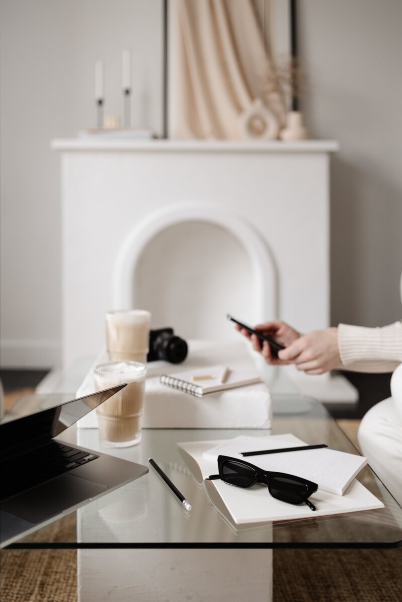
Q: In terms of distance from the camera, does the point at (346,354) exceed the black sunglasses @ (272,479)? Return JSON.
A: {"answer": true}
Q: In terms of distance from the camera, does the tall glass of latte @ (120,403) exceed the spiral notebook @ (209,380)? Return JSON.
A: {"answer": false}
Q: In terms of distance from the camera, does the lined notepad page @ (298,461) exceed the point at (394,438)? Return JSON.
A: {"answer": false}
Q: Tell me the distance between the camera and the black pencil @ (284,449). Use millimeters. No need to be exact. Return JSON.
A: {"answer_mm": 1211}
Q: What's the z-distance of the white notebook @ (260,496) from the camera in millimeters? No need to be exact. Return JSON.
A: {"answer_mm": 1068}
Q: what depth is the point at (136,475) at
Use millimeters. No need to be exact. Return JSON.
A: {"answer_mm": 1142}
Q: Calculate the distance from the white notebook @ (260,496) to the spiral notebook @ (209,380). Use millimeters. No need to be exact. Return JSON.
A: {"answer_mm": 407}
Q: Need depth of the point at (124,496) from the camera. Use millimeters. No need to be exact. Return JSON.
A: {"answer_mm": 1097}
